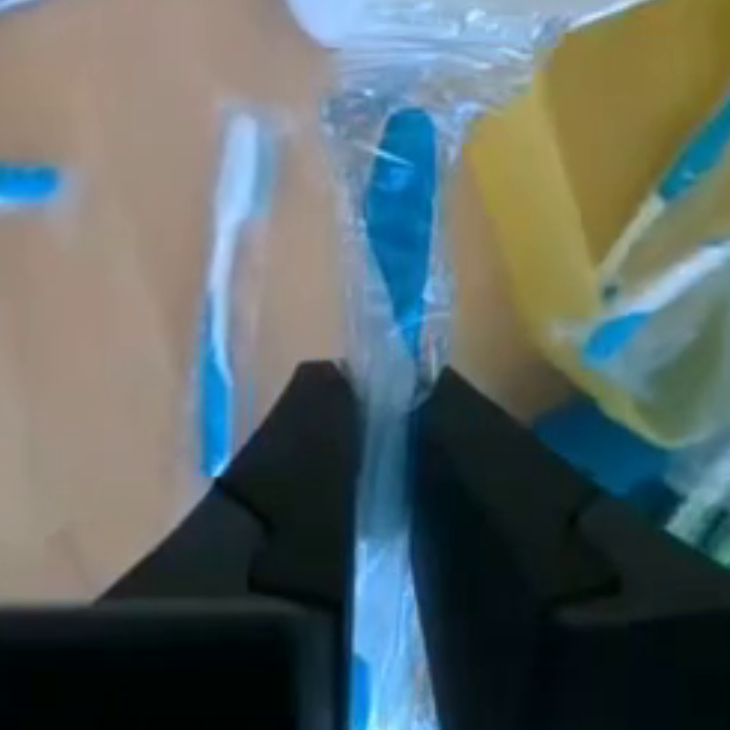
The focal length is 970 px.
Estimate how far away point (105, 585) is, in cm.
30.3
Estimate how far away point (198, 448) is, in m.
0.306
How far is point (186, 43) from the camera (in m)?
0.290
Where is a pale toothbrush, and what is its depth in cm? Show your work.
Position in the image: (245, 177)
Endpoints: (203, 475), (254, 118)
Apparent span = sqrt((254 - 203)^2 + (475 - 118)^2) = 361 px
Actual span ≈ 11.3 cm
Distance from the camera = focal length * actual span / apparent span = 970 * 11.3 / 361 = 30.4 cm
